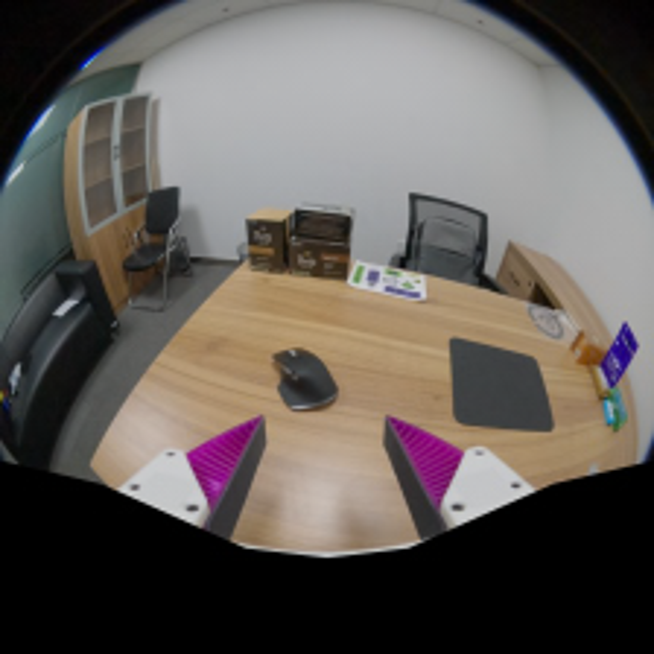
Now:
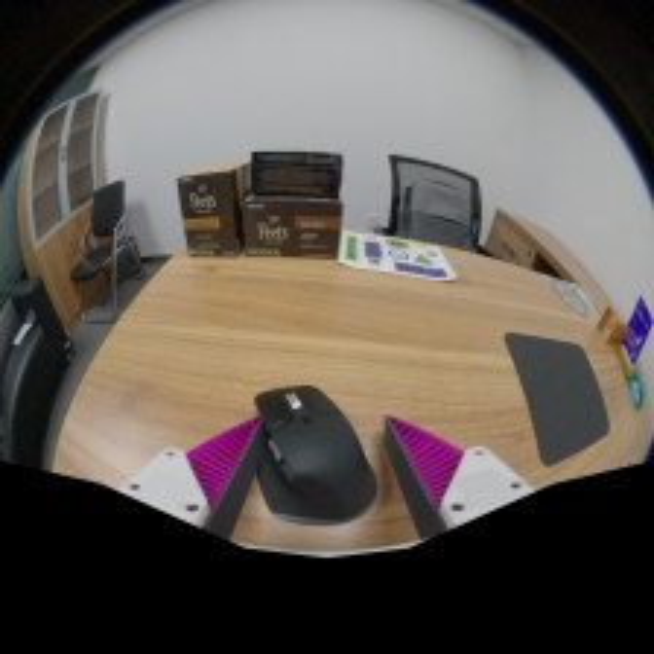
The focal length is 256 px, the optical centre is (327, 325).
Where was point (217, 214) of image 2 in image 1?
[272, 246]
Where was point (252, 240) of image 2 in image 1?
[293, 264]
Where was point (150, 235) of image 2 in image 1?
[200, 238]
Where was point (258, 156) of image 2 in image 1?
[299, 212]
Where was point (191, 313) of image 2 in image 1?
[253, 305]
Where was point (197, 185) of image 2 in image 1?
[259, 225]
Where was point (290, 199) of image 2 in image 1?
[318, 242]
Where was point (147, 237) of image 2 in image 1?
[197, 240]
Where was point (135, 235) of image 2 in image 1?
[186, 236]
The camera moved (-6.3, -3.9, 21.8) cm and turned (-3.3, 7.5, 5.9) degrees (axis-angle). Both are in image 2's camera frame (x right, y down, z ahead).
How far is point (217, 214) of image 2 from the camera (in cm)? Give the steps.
In image 1: (272, 246)
Lens distortion: too large to triangulate
Depth by eye ≈ 33.0 cm
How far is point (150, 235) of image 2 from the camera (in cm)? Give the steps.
In image 1: (200, 238)
Lens distortion: too large to triangulate
Depth by eye ≈ 156.6 cm
